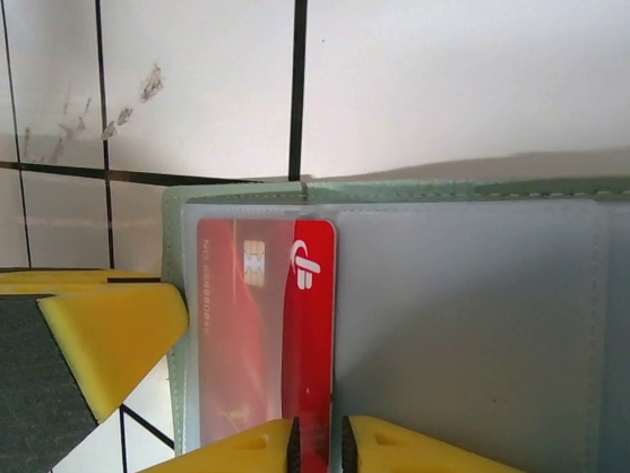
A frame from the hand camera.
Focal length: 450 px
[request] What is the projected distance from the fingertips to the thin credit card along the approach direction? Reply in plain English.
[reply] Looking down the gripper's axis, the fingertips are behind the thin credit card by 23 mm.
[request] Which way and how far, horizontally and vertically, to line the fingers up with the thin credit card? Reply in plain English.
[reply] To center the thin credit card on the tool axis, the gripper moves 13 mm left and 15 mm up.
